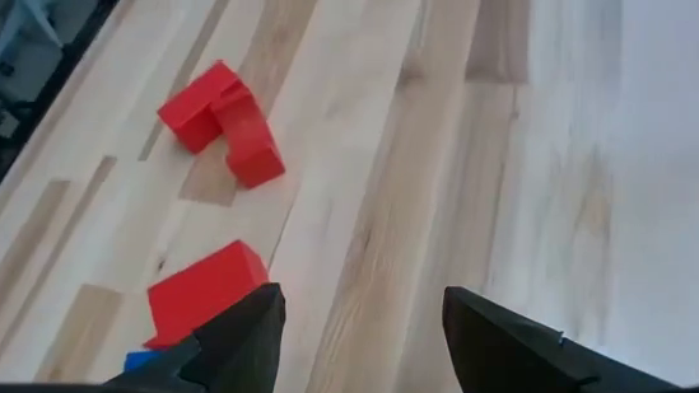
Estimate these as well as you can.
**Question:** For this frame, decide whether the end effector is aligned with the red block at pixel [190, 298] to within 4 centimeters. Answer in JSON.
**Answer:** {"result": false}

